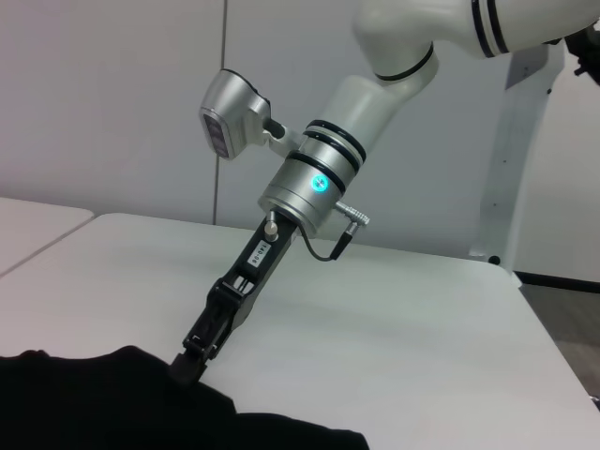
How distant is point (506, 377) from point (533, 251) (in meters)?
1.792

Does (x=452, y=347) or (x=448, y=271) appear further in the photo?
(x=448, y=271)

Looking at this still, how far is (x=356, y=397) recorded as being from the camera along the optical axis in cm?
46.6

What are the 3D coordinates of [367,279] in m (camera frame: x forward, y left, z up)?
(0.708, -0.091, -0.064)

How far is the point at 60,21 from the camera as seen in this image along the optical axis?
79.6cm

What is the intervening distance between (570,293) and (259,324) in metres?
2.032

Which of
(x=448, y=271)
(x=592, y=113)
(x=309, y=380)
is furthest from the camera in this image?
(x=592, y=113)

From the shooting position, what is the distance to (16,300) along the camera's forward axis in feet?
1.837

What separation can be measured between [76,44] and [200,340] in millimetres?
559

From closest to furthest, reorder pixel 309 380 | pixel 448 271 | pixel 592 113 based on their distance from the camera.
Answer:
1. pixel 309 380
2. pixel 448 271
3. pixel 592 113

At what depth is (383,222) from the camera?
863 mm

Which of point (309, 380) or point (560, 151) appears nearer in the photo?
point (309, 380)

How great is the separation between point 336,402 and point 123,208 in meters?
0.541

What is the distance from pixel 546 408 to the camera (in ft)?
1.572

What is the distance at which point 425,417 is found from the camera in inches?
17.68

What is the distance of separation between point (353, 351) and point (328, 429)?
134mm

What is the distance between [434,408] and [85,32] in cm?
67.0

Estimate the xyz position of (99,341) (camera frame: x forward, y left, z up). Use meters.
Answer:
(0.504, 0.169, -0.099)

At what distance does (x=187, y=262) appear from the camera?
0.700m

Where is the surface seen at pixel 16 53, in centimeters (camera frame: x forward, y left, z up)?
(81.2, 39.0, 24.6)

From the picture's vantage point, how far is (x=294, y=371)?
492mm

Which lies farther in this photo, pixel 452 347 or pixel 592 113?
pixel 592 113

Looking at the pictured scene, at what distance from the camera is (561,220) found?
6.961 feet
